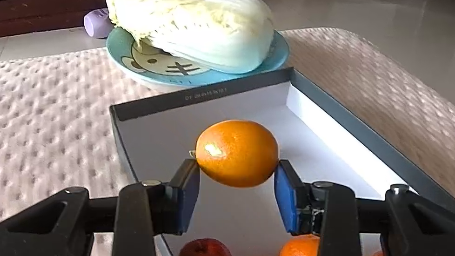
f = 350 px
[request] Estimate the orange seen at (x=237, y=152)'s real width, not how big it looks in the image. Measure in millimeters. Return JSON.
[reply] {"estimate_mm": 35}
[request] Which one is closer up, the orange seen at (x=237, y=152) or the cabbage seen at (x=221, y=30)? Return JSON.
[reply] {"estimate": "orange"}
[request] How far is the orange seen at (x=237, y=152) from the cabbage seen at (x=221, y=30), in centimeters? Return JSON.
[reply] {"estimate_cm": 21.8}
